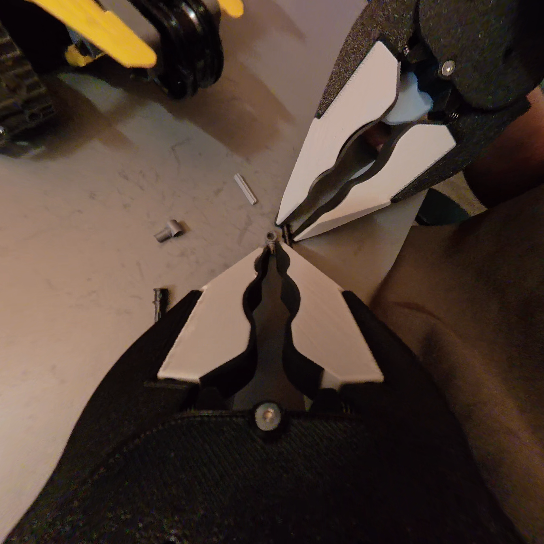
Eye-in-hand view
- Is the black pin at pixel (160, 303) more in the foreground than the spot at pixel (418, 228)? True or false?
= true
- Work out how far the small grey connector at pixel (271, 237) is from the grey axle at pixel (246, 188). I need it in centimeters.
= 3.7
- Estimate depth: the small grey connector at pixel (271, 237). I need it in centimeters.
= 16.0
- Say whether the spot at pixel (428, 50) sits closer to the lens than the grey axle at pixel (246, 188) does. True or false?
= true
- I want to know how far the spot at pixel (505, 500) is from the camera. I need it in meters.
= 0.096
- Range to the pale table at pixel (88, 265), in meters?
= 0.119
